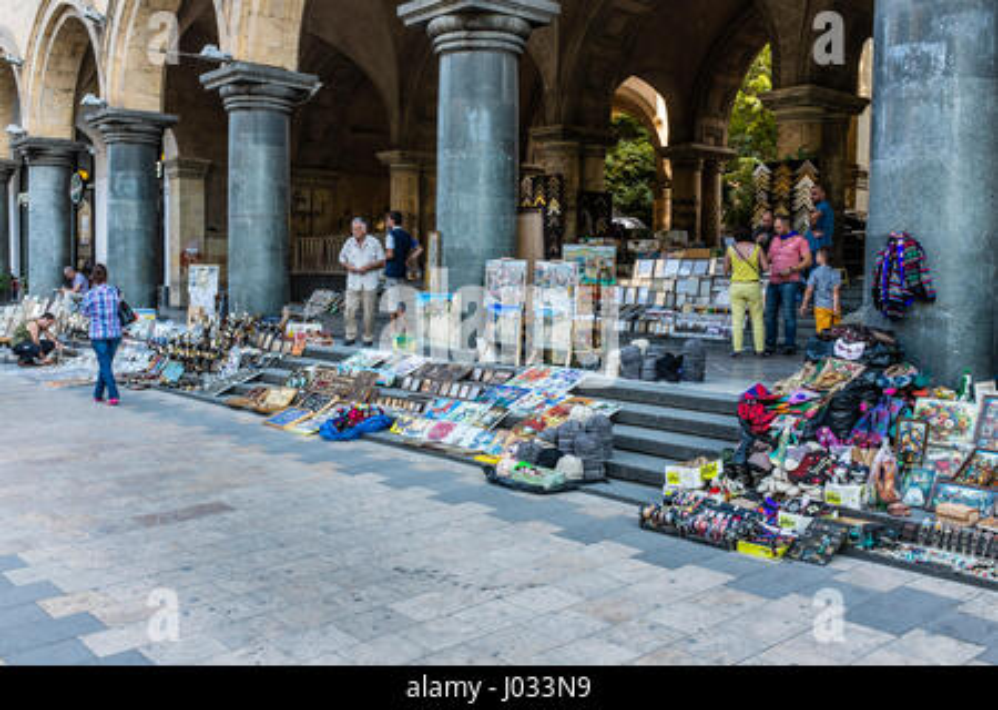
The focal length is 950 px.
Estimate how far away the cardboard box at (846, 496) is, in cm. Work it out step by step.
Edge pixels: (823, 496), (863, 496)
Physical span ≈ 23.7 cm
Span in the image = 863 − 823 = 40 px
Distance = focal length × physical span ÷ span in the image = 950 × 23.7 ÷ 40 = 562.9 cm
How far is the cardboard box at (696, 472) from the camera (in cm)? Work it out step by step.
Edge pixels: (663, 474), (723, 472)
Physical span ≈ 38.4 cm
Span in the image = √((723 − 663)² + (474 − 472)²) = 60 px
Distance = focal length × physical span ÷ span in the image = 950 × 38.4 ÷ 60 = 608.0 cm
